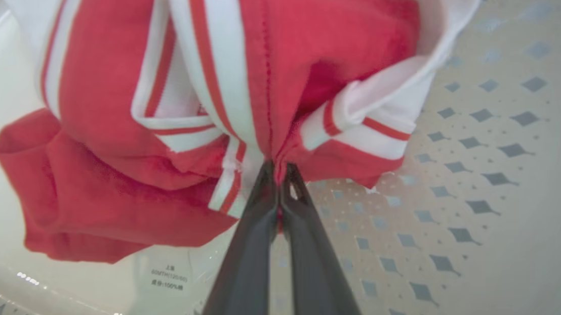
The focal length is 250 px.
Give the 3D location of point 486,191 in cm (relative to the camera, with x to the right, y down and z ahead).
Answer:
(7.2, 1.2, 8.3)

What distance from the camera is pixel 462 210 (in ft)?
0.28

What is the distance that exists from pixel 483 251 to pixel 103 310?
0.20 m

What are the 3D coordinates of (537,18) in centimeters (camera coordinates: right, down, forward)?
(8.8, -4.7, 7.5)

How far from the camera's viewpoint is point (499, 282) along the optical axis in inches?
2.67

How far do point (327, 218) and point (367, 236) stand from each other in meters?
0.03

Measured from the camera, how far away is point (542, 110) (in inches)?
3.03

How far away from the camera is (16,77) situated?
0.12 metres

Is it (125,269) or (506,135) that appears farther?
(125,269)

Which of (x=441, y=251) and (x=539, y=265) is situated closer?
(x=539, y=265)

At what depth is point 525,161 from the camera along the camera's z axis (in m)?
0.08

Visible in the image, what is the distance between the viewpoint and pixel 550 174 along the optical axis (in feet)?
0.23

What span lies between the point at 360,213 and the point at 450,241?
0.133 ft

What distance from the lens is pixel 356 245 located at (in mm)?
110

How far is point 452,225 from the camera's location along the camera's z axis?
0.281 ft

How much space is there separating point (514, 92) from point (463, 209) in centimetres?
4.8

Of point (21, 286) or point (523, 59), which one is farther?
point (21, 286)

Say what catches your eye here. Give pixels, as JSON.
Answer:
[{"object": "red clothing", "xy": [277, 77]}]
